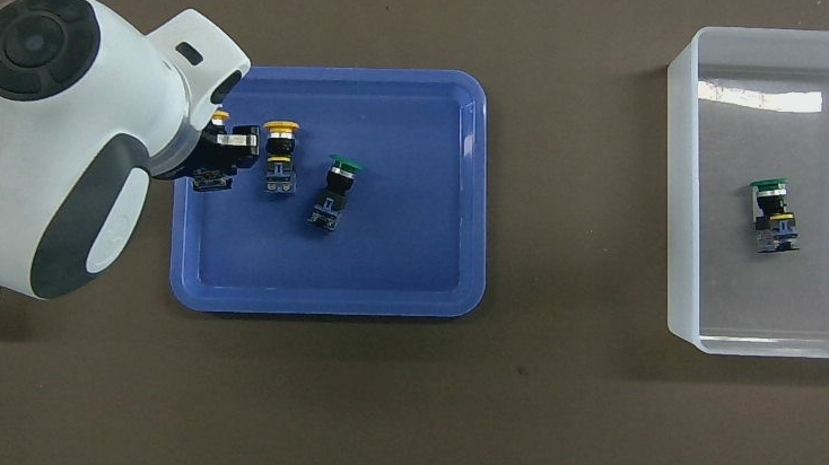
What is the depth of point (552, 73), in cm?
87.1
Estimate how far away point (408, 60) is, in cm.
87.3
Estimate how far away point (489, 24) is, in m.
0.877
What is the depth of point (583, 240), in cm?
84.9
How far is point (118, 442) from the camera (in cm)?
82.5
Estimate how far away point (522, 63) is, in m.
0.874
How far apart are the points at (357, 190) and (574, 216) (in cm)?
24.0
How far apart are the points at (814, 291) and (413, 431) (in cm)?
46.2
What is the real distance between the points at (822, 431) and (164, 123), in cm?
75.3
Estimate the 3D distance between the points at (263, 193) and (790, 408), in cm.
61.2
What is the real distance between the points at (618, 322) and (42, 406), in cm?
62.3
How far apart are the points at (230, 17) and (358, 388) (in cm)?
43.8
